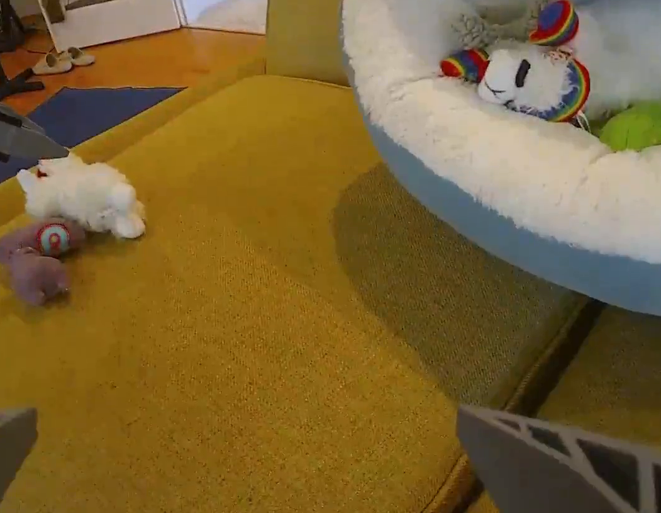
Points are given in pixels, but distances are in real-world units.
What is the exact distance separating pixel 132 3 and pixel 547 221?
11.719ft

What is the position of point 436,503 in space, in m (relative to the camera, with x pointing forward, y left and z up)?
(0.385, -0.069, -0.154)

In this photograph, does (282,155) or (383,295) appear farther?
(282,155)

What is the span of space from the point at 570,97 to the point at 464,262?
15.4cm

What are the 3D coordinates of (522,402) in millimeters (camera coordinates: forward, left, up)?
(437, -136, -102)

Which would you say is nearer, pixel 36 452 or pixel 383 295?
pixel 36 452

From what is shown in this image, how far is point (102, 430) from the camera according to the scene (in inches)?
16.09

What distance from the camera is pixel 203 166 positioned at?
2.167ft

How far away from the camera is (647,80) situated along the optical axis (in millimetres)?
488

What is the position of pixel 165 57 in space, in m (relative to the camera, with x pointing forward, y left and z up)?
(3.101, 0.845, 1.050)

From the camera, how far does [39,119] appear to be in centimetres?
255.4

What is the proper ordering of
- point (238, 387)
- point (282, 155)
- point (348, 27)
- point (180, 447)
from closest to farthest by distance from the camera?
point (180, 447)
point (238, 387)
point (348, 27)
point (282, 155)

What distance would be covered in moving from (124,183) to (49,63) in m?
3.235

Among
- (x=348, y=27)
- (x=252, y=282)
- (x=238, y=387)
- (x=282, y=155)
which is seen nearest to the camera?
(x=238, y=387)

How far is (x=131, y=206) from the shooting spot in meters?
0.555

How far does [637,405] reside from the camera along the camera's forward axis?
381 millimetres

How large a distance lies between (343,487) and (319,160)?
1.160 feet

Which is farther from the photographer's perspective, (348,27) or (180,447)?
(348,27)

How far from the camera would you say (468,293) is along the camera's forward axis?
0.480 m

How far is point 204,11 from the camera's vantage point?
361.5cm

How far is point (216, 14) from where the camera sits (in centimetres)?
355.8

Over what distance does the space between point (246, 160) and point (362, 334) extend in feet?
0.918

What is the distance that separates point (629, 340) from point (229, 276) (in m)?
0.305
